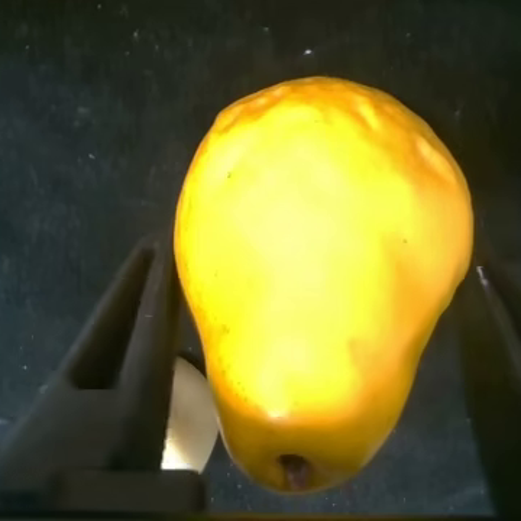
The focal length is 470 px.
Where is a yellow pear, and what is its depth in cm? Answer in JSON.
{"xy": [323, 232], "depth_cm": 8.9}
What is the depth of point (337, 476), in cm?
9.2
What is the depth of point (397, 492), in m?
0.20
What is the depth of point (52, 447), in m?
0.07
